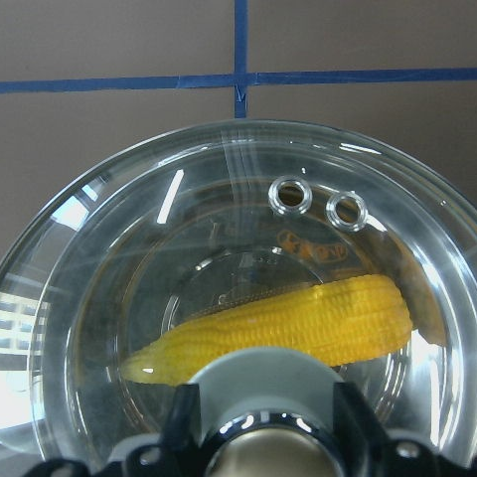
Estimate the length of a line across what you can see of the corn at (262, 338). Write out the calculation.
Physical size ≈ 17.0 cm
Endpoints: (121, 368), (406, 308)
Apparent size = √((406 − 121)² + (368 − 308)²) = 291 px
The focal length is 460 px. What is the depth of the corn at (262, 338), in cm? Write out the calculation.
Distance from the camera = focal length × physical size ÷ apparent size = 460 × 17.0 ÷ 291 = 26.9 cm
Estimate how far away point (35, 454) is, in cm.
21.5
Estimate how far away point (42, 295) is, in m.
0.22
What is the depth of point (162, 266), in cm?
27.3
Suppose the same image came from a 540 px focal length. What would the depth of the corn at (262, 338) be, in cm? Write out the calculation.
Distance from the camera = focal length × physical size ÷ apparent size = 540 × 17.0 ÷ 291 = 31.5 cm
